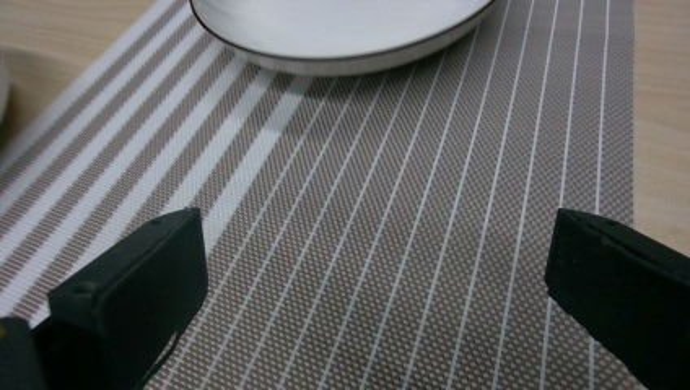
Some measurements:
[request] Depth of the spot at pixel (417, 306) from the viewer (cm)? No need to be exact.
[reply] Maybe 13 centimetres.
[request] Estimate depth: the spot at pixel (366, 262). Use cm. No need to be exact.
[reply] Depth: 14 centimetres.
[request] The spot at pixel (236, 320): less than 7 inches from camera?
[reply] yes
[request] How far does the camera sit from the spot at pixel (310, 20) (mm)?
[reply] I'd estimate 223 millimetres.
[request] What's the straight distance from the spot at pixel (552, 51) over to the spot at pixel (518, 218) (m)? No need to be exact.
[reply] Around 0.10 metres.
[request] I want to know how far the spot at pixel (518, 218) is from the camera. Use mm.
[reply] 139 millimetres, roughly.
